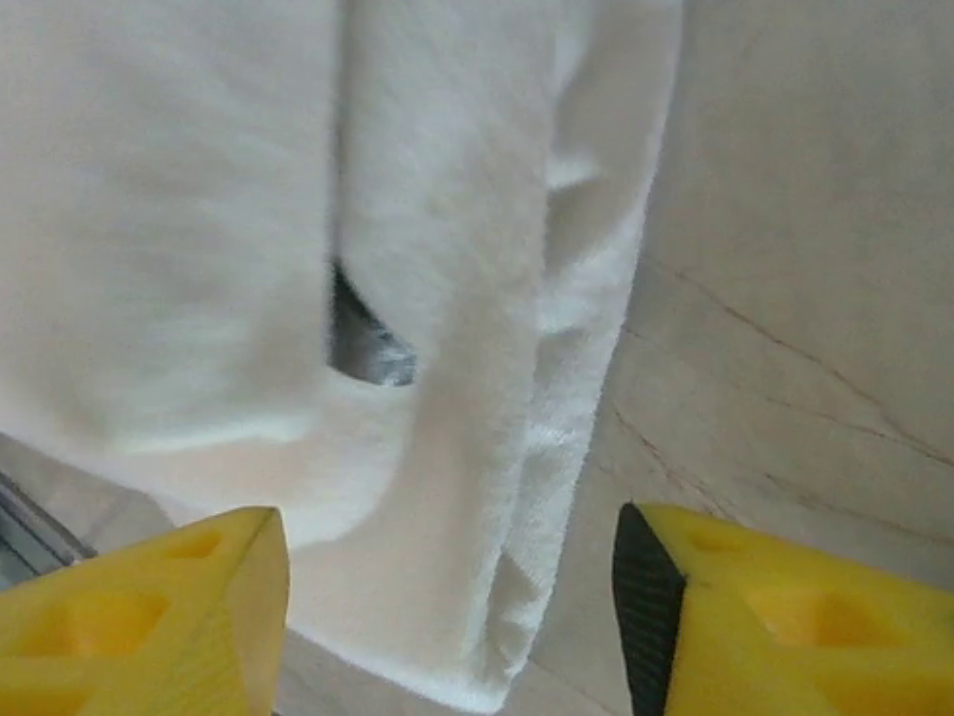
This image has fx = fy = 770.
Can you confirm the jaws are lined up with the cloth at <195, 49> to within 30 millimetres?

No

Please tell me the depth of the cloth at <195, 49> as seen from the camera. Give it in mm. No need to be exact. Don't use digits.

One hundred seventeen millimetres

